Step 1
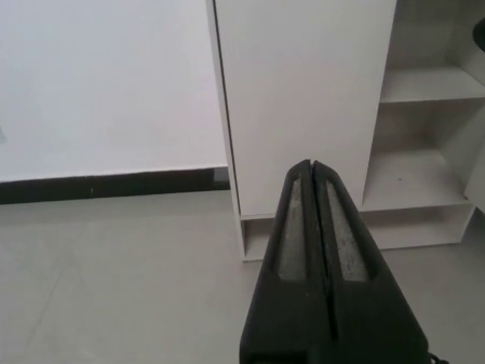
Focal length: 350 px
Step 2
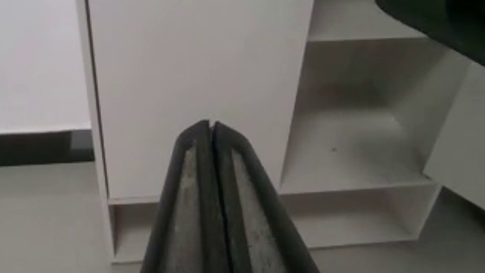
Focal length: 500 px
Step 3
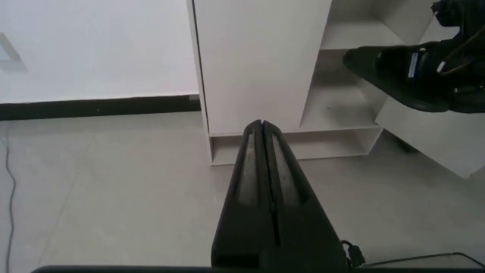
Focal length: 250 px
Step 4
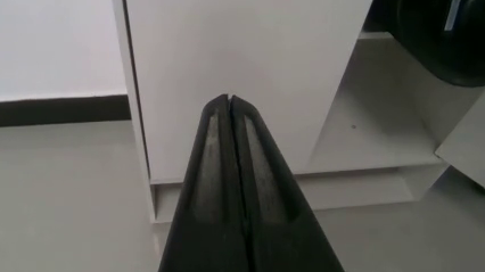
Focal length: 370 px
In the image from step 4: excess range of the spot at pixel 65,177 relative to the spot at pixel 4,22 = 98 mm
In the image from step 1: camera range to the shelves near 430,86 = 596 mm
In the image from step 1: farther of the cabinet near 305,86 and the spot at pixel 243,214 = The spot at pixel 243,214
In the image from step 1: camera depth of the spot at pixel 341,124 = 526 mm
